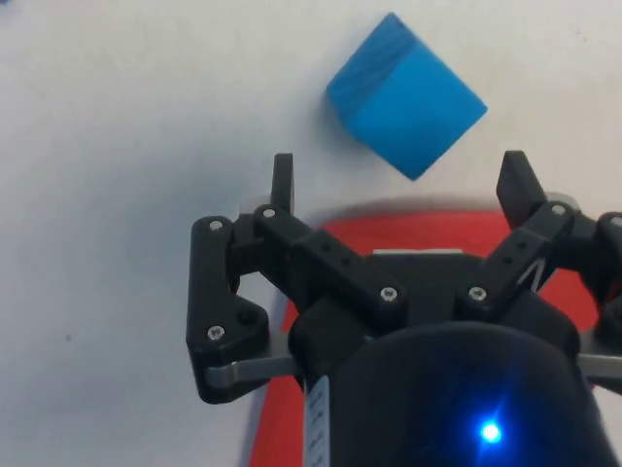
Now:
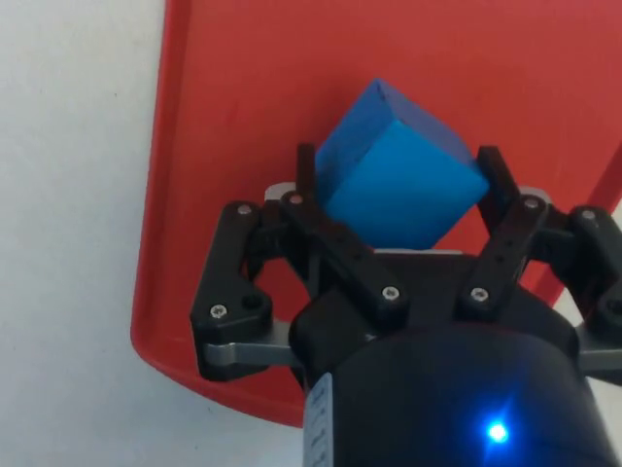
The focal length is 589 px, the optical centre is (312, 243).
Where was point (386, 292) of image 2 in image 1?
moved
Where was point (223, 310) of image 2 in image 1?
moved
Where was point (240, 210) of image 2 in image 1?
moved
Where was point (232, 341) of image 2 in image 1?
moved
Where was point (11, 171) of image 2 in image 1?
[133, 452]
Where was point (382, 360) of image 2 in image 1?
on the gripper
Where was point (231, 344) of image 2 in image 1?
moved
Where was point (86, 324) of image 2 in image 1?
out of view
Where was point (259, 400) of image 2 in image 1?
out of view
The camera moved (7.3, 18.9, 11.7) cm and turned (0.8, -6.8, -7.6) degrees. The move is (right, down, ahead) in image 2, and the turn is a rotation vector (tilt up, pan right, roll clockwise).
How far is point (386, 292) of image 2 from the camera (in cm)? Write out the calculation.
Match in image 1: it moved, so can't triangulate
Depth by eye ~ 13.5 cm
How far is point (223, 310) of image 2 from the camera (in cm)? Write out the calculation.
Match in image 1: it moved, so can't triangulate
Depth by eye ~ 14.6 cm
